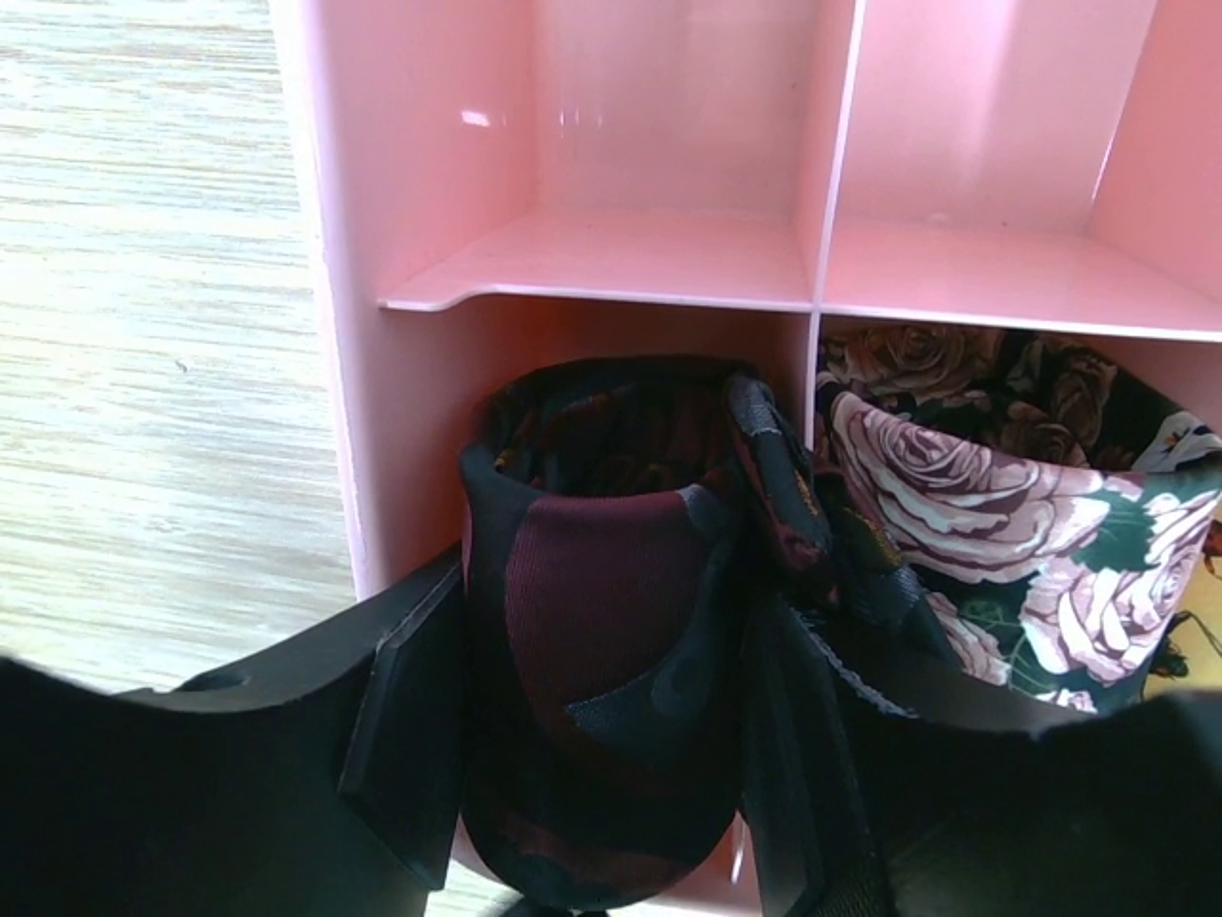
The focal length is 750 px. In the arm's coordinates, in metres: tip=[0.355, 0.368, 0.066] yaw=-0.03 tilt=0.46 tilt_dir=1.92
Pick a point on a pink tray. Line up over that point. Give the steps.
Pink tray: pixel (631, 258)
Spot straight below the gripper: (600, 548)
Gap right in the image ~ 0.006 m
Gap up in the image ~ 0.058 m
Image right, in the arm's axes = (cos(yaw), sin(yaw)) = (cos(-0.03), sin(-0.03)) = (1.000, -0.030)
Image up, in the arm's axes = (-sin(yaw), cos(yaw)) = (0.030, 1.000)
Move = gap right * image right + gap up * image up = 0.006 * (1.000, -0.030) + 0.058 * (0.030, 1.000) = (0.008, 0.058) m
Target = tip + move = (0.355, 0.368) + (0.008, 0.058) = (0.363, 0.426) m
Length of the move = sqrt(0.008**2 + 0.058**2) = 0.059 m
Already lined up (within 0.02 m)? 0.059 >= 0.02, so no
